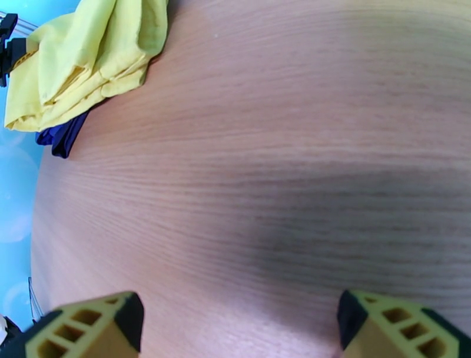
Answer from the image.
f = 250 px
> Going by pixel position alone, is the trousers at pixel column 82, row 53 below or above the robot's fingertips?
In the image, the trousers at pixel column 82, row 53 is above the robot's fingertips.
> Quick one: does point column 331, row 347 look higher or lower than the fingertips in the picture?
Point column 331, row 347 is lower in the picture.
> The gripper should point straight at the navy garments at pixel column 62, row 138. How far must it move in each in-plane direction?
Jog 0.275 meters left and 0.013 meters up.
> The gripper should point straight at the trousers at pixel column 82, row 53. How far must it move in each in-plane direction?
Jog 0.162 meters left and 0.120 meters up.
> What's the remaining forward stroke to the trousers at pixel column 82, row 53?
0.162 meters.
